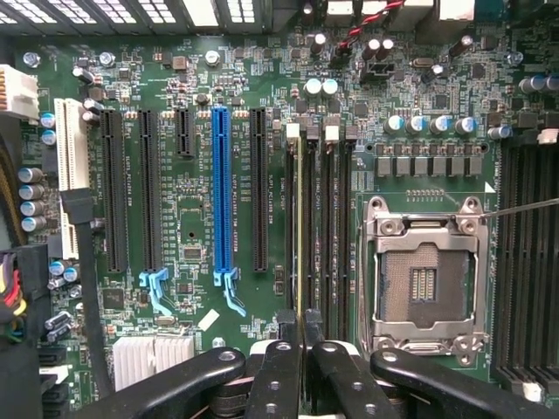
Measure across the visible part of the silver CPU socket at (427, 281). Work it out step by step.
True span ≈ 7.6 cm
Endpoints: (359, 280), (486, 282)
Apparent span = √((486 - 359)² + (282 - 280)²) = 127 px
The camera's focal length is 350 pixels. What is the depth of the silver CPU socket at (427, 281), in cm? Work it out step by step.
Distance from the camera = focal length · true span / apparent span = 350 · 7.6 / 127 = 20.9 cm
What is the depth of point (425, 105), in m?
0.195
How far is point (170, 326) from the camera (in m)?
0.203
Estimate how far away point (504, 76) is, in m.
0.195
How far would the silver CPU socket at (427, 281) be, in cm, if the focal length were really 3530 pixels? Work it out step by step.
Distance from the camera = focal length · true span / apparent span = 3530 · 7.6 / 127 = 211.2 cm
